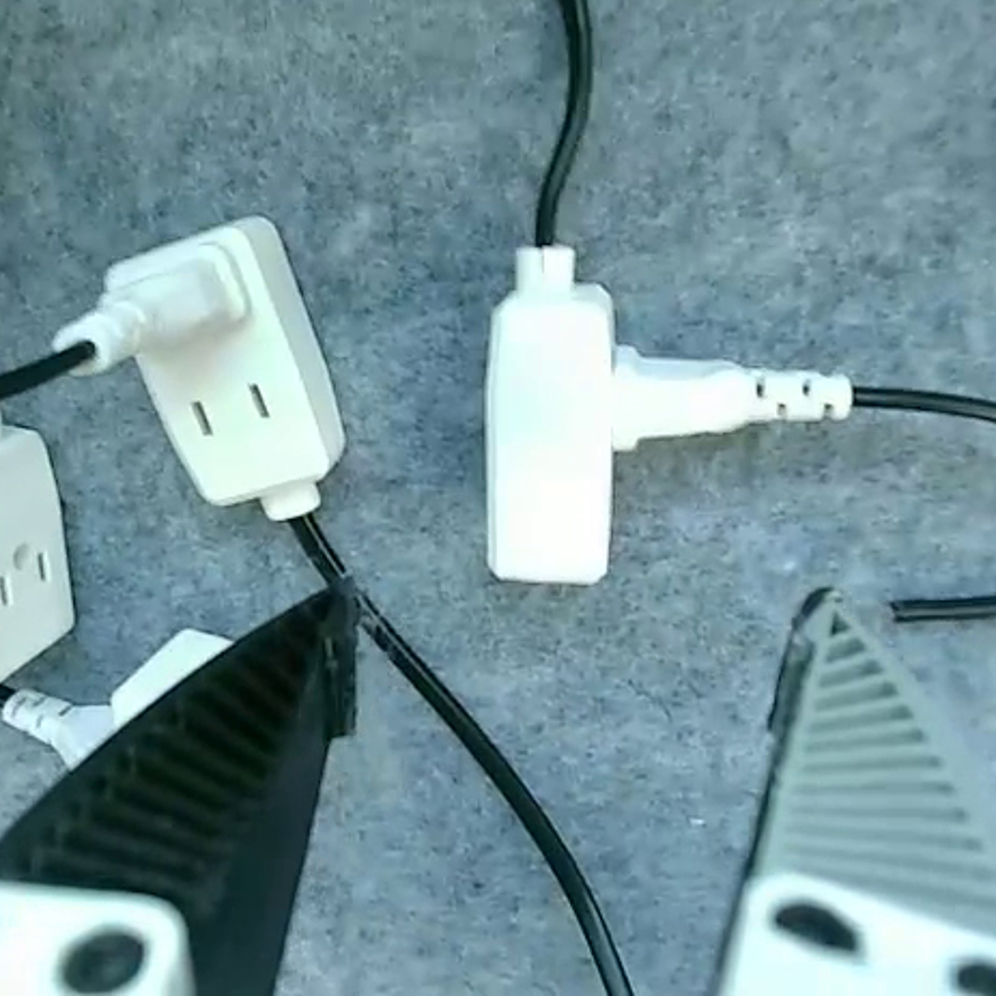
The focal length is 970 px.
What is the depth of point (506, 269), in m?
0.18
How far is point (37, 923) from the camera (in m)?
0.07
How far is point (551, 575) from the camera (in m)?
0.17
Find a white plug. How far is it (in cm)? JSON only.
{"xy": [211, 317], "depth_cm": 15.8}
